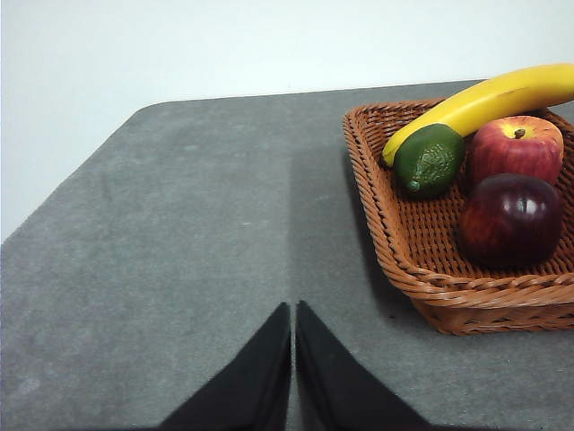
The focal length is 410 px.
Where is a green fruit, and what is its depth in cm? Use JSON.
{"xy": [429, 157], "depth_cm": 33.9}
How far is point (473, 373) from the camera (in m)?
0.231
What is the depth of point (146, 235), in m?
0.367
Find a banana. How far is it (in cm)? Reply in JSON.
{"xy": [534, 87], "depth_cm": 36.5}
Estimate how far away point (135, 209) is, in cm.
40.7
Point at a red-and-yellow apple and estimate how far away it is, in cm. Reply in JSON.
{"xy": [521, 144], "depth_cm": 30.6}
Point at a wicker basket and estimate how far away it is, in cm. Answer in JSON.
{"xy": [461, 296], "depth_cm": 20.4}
